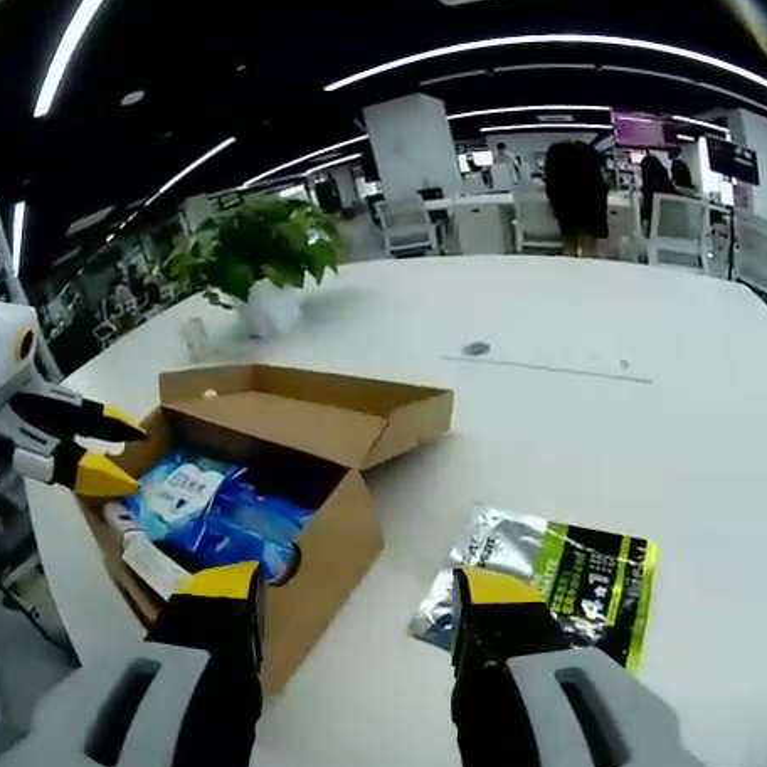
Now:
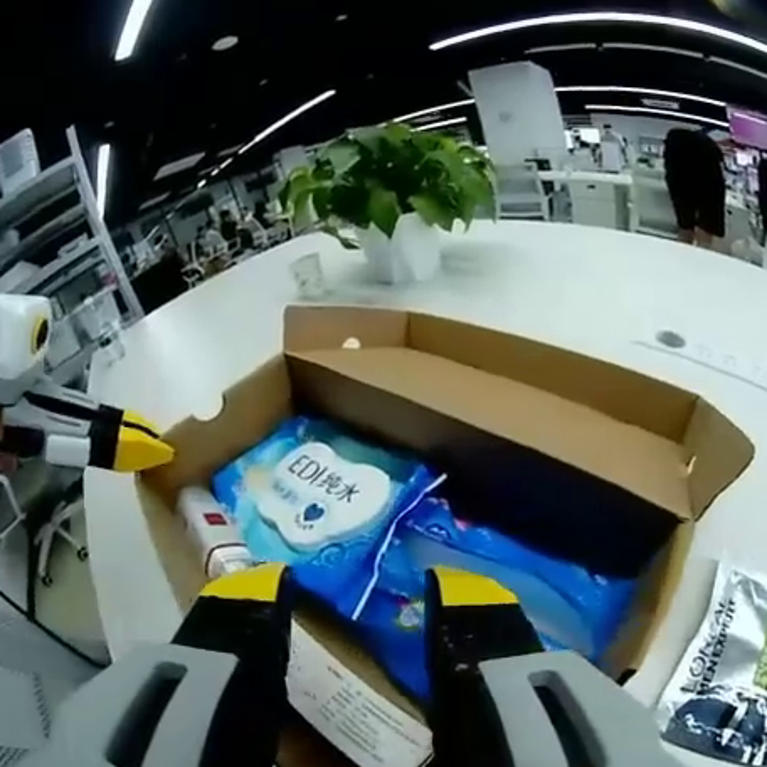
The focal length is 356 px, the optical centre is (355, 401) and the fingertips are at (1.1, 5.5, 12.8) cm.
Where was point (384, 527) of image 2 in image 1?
[209, 502]
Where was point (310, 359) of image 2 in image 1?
[177, 408]
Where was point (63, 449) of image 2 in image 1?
[27, 464]
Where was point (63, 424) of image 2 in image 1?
[31, 440]
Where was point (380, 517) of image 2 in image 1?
[216, 499]
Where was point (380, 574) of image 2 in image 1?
[207, 526]
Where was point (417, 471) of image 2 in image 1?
[233, 469]
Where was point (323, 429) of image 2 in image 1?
[192, 454]
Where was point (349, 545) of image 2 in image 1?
[197, 517]
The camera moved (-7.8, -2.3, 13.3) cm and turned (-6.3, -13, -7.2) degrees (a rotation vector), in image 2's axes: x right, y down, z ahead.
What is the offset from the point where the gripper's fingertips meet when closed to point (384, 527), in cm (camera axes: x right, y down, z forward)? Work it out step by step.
In image 1: (209, 502)
Lens distortion: too large to triangulate
Depth ≈ 17.0 cm
Right of the camera ≈ 1.5 cm
Down from the camera ≈ 6.3 cm
From the fingertips = (right, down, depth) − fingertips = (1.5, 6.3, 17.0) − (1.1, 5.5, 12.8) = (0.4, 0.8, 4.2) cm
If I closed now, would that point be between the fingertips? no
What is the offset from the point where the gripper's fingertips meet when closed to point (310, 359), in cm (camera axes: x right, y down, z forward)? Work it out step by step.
In image 1: (177, 408)
Lens distortion: too large to triangulate
Depth ≈ 26.5 cm
Right of the camera = (x − centre x) × depth / focal length = (310 − 355) × 26.5 / 356 = -3.3 cm
Down from the camera = (y − centre y) × depth / focal length = (359 − 401) × 26.5 / 356 = -3.1 cm
From the fingertips = (right, down, depth) − fingertips = (-3.3, -3.1, 26.5) − (1.1, 5.5, 12.8) = (-4.4, -8.6, 13.7) cm
If I closed now, would that point be between the fingertips? no
